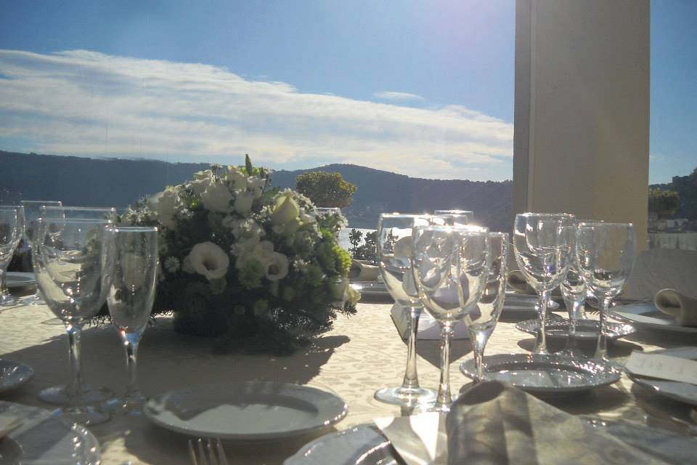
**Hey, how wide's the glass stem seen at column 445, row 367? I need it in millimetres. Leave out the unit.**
9

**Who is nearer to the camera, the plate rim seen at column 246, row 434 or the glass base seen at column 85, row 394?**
plate rim

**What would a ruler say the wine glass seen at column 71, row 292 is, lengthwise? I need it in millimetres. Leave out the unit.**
195

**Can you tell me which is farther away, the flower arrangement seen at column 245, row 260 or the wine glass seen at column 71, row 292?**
flower arrangement

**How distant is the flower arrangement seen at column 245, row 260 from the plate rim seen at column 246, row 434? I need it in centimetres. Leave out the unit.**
41.8

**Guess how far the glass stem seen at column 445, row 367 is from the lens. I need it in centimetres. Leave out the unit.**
95.4

